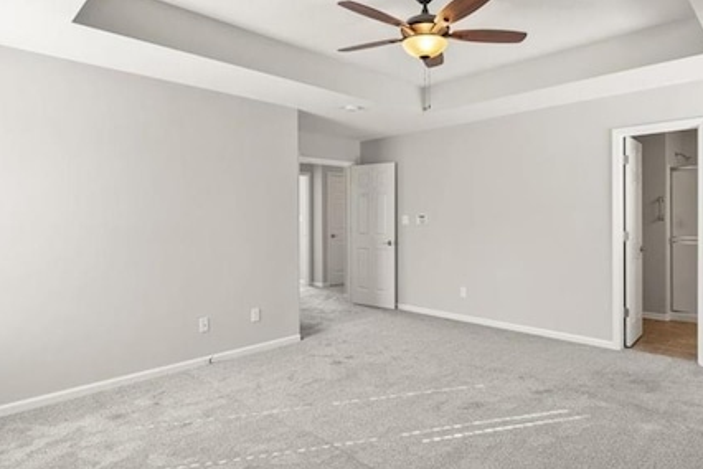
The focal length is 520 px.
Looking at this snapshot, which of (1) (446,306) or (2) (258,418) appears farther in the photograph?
(1) (446,306)

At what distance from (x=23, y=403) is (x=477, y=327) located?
407 cm

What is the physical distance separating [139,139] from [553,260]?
154 inches

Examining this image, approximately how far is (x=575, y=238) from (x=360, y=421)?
295 cm

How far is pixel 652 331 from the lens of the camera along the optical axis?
17.7 feet

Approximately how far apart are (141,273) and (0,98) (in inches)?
58.7

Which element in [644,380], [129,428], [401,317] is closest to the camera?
[129,428]

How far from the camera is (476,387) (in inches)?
148

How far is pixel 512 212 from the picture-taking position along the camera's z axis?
5432 millimetres

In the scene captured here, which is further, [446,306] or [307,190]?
[307,190]

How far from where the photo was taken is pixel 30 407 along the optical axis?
11.7ft

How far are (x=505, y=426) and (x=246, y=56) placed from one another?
10.0 ft

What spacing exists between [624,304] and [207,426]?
3.72 metres

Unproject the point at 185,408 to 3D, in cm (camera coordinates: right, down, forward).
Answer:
(-107, 113, 349)

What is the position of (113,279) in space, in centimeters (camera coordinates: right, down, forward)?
(-175, 33, 396)

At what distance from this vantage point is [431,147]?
623 centimetres

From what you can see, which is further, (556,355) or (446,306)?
(446,306)

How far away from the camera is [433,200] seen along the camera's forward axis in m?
6.25

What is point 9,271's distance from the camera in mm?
3476

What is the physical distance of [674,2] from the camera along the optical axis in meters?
3.18

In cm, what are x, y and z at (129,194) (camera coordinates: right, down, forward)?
(-167, -31, 402)

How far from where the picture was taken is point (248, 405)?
3.52 meters

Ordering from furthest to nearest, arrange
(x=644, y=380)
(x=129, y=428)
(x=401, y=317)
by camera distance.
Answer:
(x=401, y=317) → (x=644, y=380) → (x=129, y=428)
